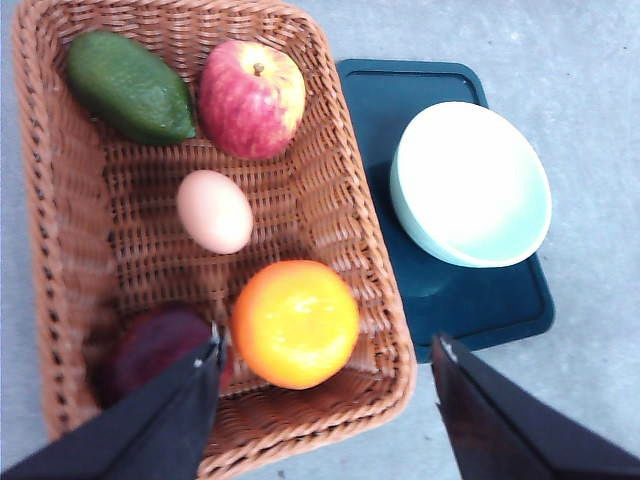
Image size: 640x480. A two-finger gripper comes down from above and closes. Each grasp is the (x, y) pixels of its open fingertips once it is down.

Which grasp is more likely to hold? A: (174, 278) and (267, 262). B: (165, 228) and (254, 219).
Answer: B

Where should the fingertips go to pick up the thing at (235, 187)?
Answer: [[158, 222], [259, 218]]

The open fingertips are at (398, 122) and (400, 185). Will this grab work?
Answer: No

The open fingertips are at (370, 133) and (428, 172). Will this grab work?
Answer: Yes

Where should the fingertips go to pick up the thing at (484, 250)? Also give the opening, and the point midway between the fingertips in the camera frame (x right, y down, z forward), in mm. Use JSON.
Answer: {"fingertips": [[385, 250], [419, 207]], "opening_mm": 51, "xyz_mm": [55, -8, 352]}

